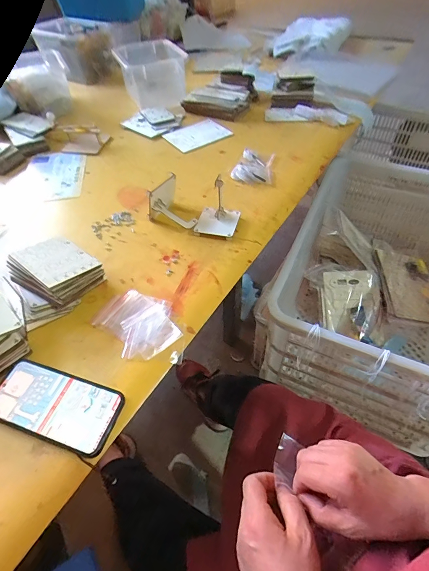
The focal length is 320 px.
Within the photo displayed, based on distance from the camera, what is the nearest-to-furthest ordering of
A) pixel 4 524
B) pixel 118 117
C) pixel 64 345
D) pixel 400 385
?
1. pixel 4 524
2. pixel 64 345
3. pixel 400 385
4. pixel 118 117

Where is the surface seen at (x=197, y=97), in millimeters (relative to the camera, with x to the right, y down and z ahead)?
(-50, -553, 949)

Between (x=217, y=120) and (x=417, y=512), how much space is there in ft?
2.973

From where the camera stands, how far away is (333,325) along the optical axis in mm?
877

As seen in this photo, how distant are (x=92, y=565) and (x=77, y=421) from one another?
432 millimetres

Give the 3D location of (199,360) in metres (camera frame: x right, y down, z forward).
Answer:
(-0.056, 0.286, 1.224)

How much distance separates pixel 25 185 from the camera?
0.763m

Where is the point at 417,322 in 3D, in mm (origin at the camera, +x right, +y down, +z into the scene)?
(544, 99, 863)

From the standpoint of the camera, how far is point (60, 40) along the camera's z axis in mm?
1087

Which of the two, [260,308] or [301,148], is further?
[260,308]

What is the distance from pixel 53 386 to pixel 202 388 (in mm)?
660

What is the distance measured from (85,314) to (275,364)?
416 millimetres

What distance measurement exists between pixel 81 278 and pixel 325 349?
42.9cm

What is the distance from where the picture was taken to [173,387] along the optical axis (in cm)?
116.4

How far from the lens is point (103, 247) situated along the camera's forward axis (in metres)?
0.594

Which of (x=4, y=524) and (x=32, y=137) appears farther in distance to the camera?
(x=32, y=137)

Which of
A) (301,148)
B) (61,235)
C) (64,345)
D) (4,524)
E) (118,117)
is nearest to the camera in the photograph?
(4,524)

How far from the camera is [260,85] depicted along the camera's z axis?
1.065m

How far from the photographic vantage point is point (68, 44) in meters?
1.098

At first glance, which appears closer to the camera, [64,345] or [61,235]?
[64,345]

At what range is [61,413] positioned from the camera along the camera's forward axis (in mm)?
387

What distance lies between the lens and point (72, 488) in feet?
1.169

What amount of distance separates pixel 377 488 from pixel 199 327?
0.925 ft
